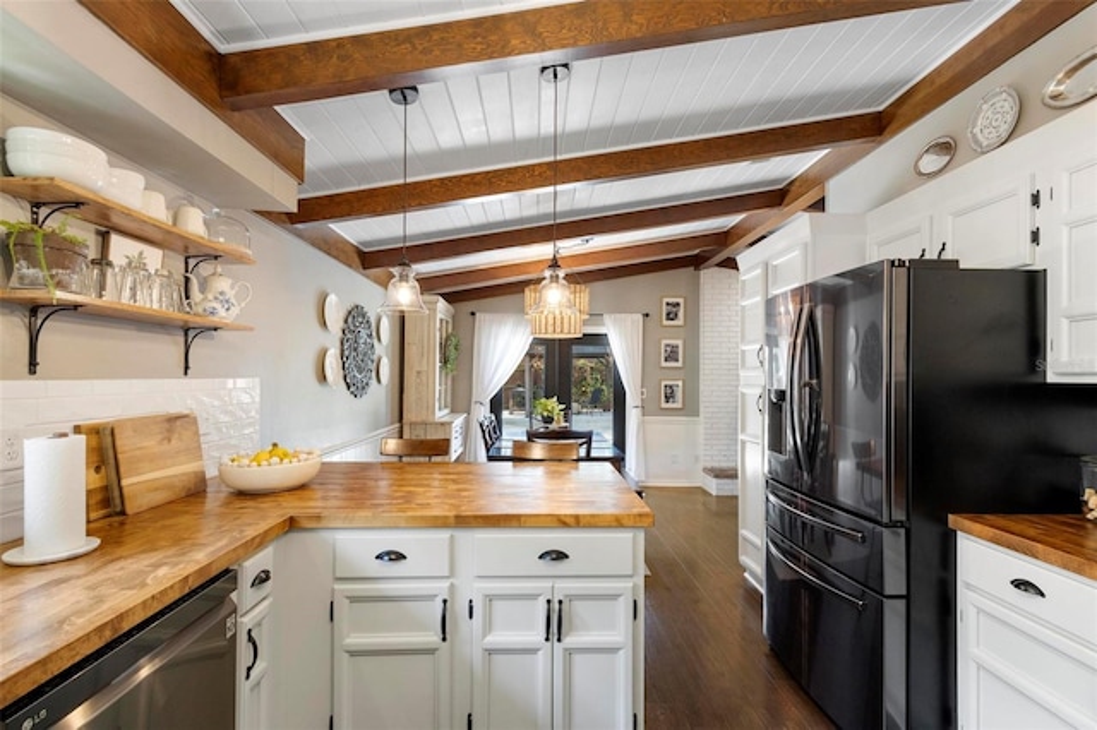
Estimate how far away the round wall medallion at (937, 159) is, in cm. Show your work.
Opposite edges: (950, 136), (921, 177)
Physical size ≈ 25.3 cm
Size in the image = √((950 − 921)² + (177 − 136)²) = 50 px
Focal length ≈ 500 px
Distance = focal length × physical size / size in the image = 500 × 25.3 / 50 = 253.0 cm
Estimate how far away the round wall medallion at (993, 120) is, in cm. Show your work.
Opposite edges: (1008, 86), (981, 154)
Physical size ≈ 31.9 cm
Size in the image = √((1008 − 981)² + (154 − 86)²) = 73 px
Distance = focal length × physical size / size in the image = 500 × 31.9 / 73 = 218.5 cm
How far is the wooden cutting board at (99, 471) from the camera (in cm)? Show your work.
Opposite edges: (91, 422), (107, 517)
Physical size ≈ 30.2 cm
Size in the image = √((107 − 91)² + (517 − 422)²) = 96 px
Distance = focal length × physical size / size in the image = 500 × 30.2 / 96 = 157.3 cm
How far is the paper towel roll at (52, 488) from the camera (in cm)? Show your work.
Opposite edges: (54, 435), (53, 559)
Physical size ≈ 30.5 cm
Size in the image = √((54 − 53)² + (559 − 435)²) = 124 px
Distance = focal length × physical size / size in the image = 500 × 30.5 / 124 = 123.0 cm
